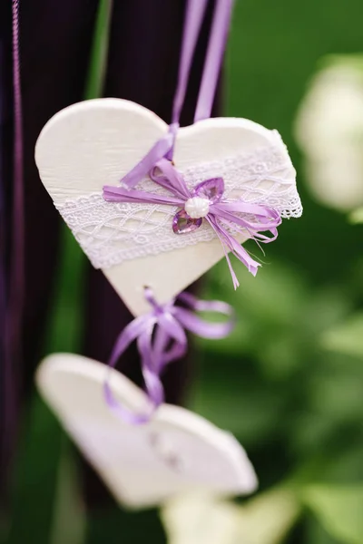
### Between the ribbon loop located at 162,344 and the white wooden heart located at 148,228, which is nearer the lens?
the white wooden heart

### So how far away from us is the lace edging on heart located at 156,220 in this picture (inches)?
13.8 inches

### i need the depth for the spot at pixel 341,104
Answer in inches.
21.4 inches

